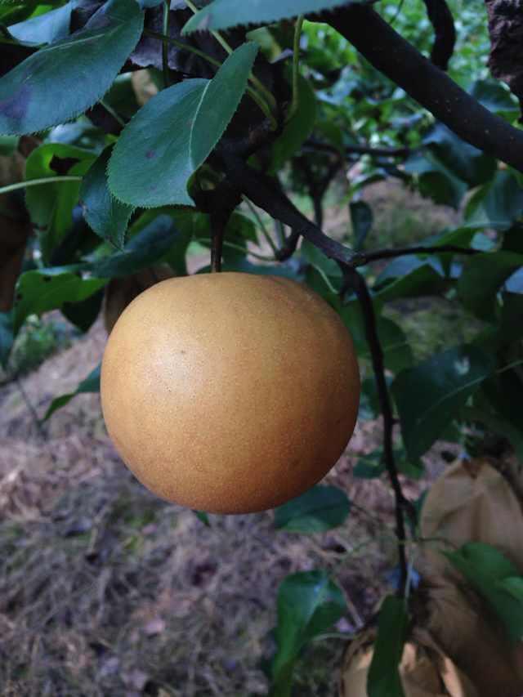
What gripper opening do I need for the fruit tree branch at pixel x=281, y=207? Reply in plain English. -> About 0.9 cm, judging by the image.
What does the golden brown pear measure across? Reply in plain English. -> The golden brown pear: about 9.3 cm.
